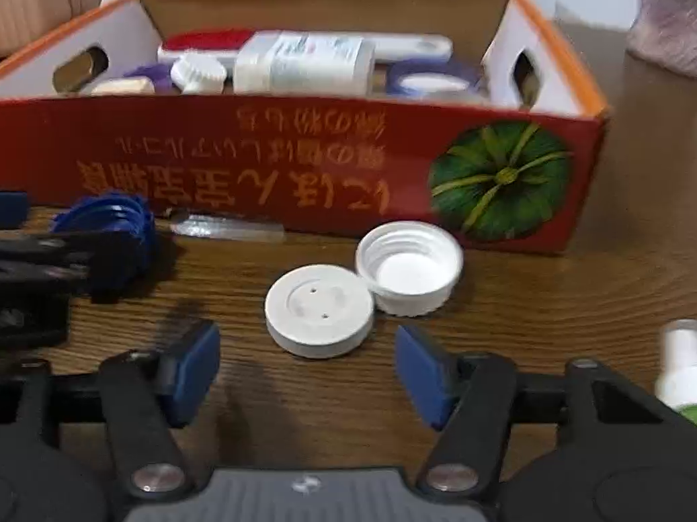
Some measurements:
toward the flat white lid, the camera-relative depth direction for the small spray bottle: farther
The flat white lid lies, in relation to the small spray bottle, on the left side of it in the image.
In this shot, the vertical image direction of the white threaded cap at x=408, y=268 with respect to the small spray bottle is up.
